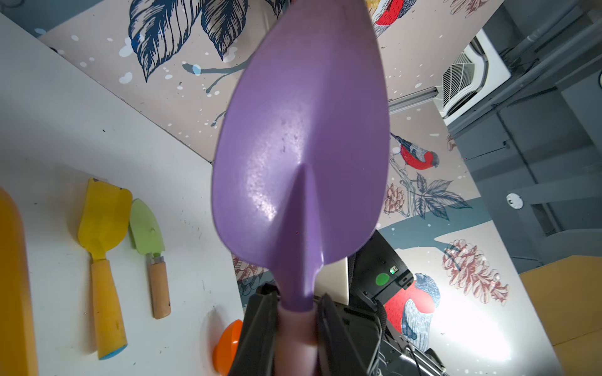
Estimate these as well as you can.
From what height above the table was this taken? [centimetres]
26.9 cm
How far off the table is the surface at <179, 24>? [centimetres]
16.1 cm
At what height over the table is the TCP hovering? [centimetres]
25.6 cm
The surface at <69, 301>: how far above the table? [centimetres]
0.0 cm
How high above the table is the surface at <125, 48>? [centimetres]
5.9 cm
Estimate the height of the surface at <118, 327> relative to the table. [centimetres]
3.0 cm
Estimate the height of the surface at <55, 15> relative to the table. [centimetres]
2.1 cm
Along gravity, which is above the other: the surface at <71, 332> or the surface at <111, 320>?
The surface at <111, 320>
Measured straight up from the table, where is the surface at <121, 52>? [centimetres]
4.7 cm
